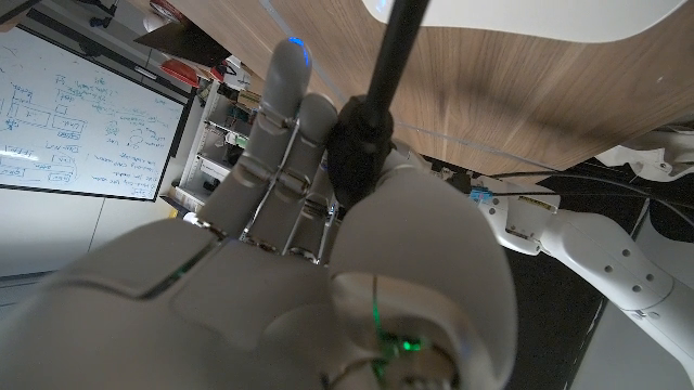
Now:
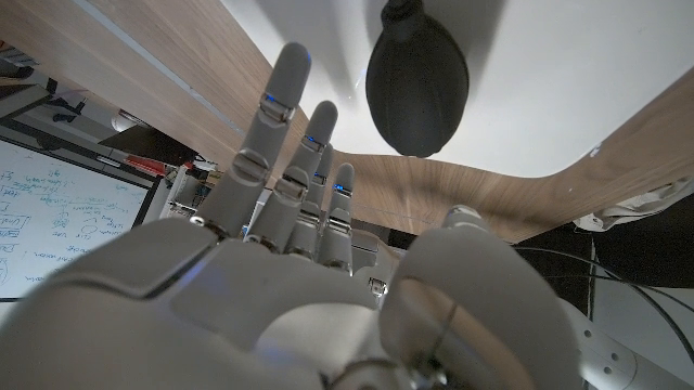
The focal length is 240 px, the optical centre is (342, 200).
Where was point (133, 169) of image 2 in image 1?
[168, 83]
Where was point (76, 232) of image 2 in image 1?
[126, 141]
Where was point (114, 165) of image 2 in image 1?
[151, 77]
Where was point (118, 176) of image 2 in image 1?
[156, 89]
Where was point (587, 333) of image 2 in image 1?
[625, 252]
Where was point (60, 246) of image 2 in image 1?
[114, 152]
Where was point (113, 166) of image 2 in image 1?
[150, 78]
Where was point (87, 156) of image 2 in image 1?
[126, 65]
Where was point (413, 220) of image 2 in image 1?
[449, 141]
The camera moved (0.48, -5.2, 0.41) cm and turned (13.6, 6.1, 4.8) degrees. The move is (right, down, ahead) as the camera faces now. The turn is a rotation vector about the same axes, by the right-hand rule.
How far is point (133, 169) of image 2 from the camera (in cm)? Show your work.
In image 1: (168, 83)
Lens distortion: small, but non-square pixels can throw off triangulation
Depth ≈ 170.2 cm
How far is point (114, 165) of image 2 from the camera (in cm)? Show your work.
In image 1: (151, 77)
Lens distortion: small, but non-square pixels can throw off triangulation
Depth ≈ 160.2 cm
